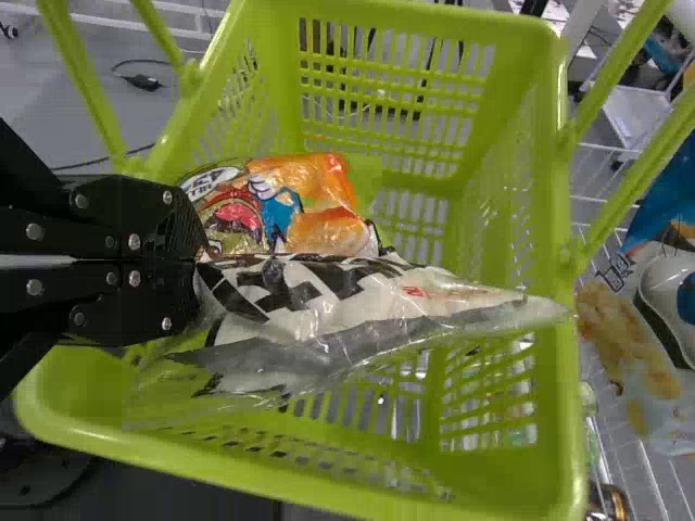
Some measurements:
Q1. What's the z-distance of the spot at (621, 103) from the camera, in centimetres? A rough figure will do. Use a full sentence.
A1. The spot at (621, 103) appears at a camera distance of 195 centimetres.

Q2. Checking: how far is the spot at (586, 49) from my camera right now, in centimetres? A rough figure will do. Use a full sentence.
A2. The spot at (586, 49) has a depth from the camera of 247 centimetres.

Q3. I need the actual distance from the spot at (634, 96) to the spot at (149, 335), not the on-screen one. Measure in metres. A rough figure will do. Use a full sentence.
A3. distance from the spot at (634, 96) to the spot at (149, 335) is roughly 2.48 metres

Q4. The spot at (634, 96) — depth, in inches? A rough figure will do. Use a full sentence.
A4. The spot at (634, 96) has a depth from the camera of 79 inches.

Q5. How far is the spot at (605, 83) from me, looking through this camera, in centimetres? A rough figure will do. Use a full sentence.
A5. The distance between the lens and the spot at (605, 83) is 20 centimetres.

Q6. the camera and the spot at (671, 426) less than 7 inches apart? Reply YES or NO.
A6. NO.

